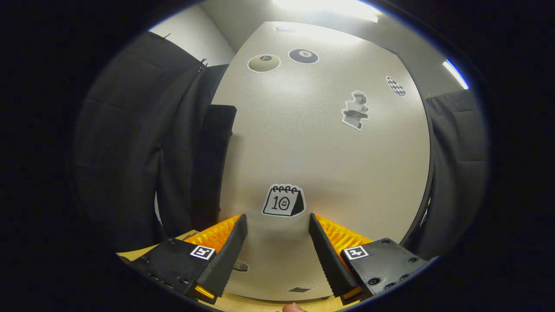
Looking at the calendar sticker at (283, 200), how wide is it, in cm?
4 centimeters

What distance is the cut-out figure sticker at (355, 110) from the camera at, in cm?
15 centimeters

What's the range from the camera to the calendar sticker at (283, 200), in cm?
15 centimeters

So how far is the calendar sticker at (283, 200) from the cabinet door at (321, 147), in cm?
8 centimeters

